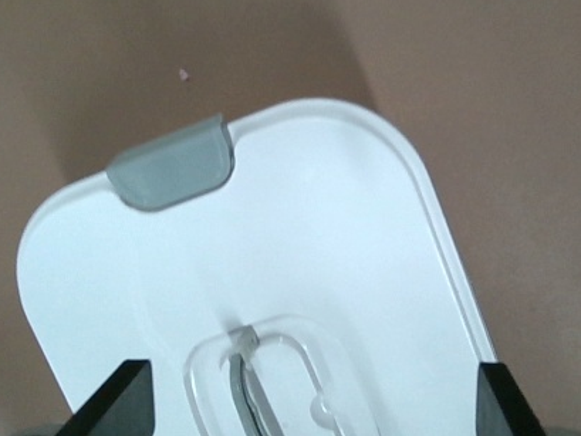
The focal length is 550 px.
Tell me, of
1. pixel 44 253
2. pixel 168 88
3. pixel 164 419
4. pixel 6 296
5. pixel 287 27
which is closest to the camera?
pixel 44 253

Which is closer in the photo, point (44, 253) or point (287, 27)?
point (44, 253)

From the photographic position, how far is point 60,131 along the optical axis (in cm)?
45.1

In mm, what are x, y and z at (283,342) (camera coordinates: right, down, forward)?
(-3, 68, 307)

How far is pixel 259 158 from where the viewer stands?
27.5cm

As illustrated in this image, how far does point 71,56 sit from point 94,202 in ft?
0.631

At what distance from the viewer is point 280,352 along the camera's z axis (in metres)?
0.309

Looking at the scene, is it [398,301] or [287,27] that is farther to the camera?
[287,27]

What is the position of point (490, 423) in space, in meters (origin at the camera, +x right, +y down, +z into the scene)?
(0.049, 0.051, 0.134)

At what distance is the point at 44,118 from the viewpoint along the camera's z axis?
0.450 metres

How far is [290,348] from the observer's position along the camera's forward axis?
30.8cm

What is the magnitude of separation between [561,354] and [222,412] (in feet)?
0.894

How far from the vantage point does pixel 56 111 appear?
0.447m

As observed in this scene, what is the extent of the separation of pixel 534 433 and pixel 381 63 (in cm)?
32.4

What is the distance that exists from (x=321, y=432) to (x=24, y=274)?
185mm

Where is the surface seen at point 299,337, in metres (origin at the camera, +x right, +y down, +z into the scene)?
(0.005, 0.064, 0.305)

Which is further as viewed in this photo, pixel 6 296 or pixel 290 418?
pixel 6 296

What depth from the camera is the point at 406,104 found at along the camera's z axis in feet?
1.309

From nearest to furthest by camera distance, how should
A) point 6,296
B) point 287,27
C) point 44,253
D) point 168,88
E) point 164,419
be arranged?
point 44,253, point 164,419, point 287,27, point 168,88, point 6,296

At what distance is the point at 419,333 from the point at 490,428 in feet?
0.517

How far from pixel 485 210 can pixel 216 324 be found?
22.2 cm

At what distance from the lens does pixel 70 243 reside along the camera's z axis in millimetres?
305

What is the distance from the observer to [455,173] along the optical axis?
405 mm
